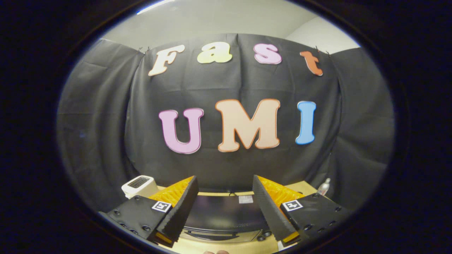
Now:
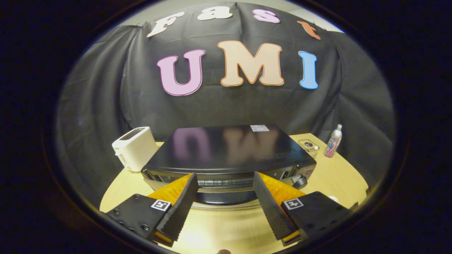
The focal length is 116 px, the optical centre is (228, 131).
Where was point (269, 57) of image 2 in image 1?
[266, 117]
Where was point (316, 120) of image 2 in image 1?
[311, 169]
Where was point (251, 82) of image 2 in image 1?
[247, 147]
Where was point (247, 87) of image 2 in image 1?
[243, 150]
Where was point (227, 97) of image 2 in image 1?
[224, 159]
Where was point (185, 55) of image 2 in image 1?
[184, 113]
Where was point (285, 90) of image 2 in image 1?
[280, 150]
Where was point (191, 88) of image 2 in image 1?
[191, 148]
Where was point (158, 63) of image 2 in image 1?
[160, 115]
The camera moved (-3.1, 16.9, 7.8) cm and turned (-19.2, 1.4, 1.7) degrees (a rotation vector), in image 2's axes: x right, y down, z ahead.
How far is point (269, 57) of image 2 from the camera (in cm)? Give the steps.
Same point in image 1: (266, 117)
Lens distortion: too large to triangulate
Depth by eye ~ 47.4 cm
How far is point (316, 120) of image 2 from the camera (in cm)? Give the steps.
Same point in image 1: (311, 169)
Lens distortion: too large to triangulate
Depth by eye ~ 68.3 cm
